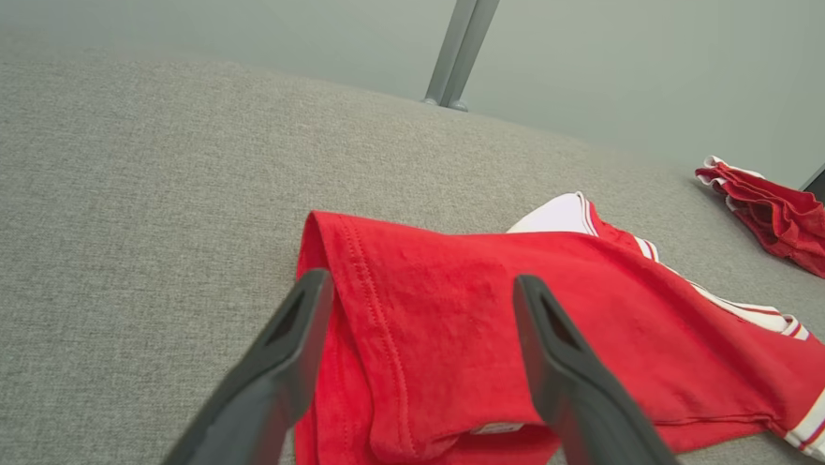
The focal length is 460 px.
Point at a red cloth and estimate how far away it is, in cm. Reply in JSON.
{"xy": [822, 242], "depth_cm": 42.3}
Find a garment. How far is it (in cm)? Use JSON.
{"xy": [427, 445], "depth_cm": 17.2}
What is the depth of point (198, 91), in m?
0.336
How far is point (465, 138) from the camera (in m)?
0.411
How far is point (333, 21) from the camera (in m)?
0.661
